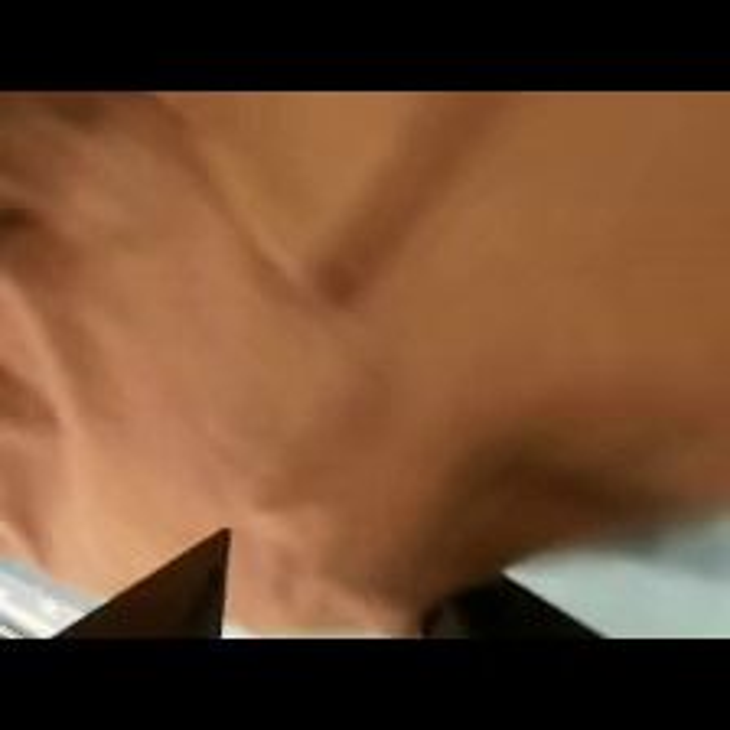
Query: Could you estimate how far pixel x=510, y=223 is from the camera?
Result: about 0.121 m
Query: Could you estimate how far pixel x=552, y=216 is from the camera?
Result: about 0.116 m
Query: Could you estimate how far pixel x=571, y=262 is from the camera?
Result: about 0.118 m
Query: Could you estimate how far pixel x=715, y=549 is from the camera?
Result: about 0.131 m
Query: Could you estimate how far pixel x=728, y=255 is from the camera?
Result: about 0.103 m
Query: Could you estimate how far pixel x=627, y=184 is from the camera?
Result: about 0.106 m
